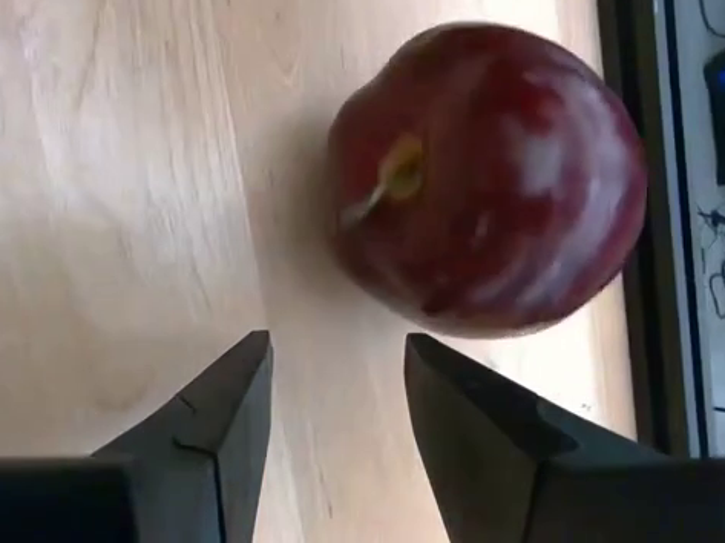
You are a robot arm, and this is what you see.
* **estimated width of the dark red apple:** 0.067 metres.
* **viewer distance to the dark red apple:** 0.096 metres.
